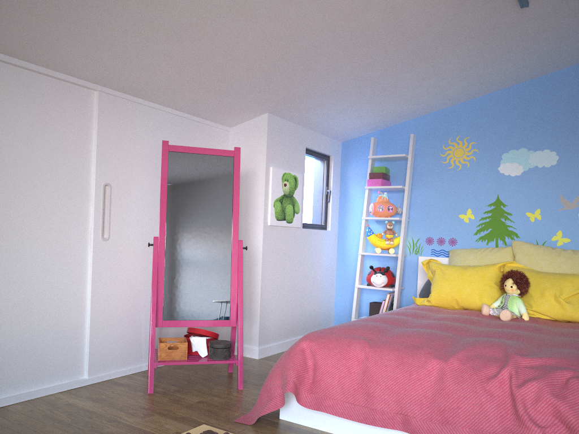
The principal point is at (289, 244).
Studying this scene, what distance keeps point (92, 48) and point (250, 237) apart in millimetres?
1735

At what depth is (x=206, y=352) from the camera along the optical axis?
3072 mm

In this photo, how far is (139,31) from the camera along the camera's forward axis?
2.44m

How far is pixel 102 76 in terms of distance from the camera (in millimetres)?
2819

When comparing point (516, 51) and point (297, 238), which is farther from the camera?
point (297, 238)

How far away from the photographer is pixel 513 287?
3154mm

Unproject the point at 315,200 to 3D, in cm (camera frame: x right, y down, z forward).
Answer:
(24, -40, 451)

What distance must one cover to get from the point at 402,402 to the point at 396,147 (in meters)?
2.83

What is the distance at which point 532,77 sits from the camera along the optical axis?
3839mm

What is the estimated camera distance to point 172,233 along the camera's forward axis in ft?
10.0

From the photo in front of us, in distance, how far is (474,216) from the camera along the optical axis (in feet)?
13.4

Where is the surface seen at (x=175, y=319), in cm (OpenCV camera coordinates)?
(-69, 45, 303)

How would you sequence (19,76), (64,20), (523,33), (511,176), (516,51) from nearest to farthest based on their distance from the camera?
(64,20)
(19,76)
(523,33)
(516,51)
(511,176)

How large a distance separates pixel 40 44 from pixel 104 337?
1654 millimetres

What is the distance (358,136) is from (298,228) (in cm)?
114

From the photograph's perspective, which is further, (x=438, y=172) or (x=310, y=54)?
(x=438, y=172)

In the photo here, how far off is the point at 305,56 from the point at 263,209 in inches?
47.3

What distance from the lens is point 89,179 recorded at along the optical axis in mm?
2931

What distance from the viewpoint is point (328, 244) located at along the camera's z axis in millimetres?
4623

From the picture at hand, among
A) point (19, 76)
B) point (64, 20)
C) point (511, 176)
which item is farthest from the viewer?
point (511, 176)

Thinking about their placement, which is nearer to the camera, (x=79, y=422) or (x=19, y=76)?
(x=79, y=422)

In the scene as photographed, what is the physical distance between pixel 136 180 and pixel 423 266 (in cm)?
220

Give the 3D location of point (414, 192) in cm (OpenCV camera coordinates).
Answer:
(109, -45, 436)
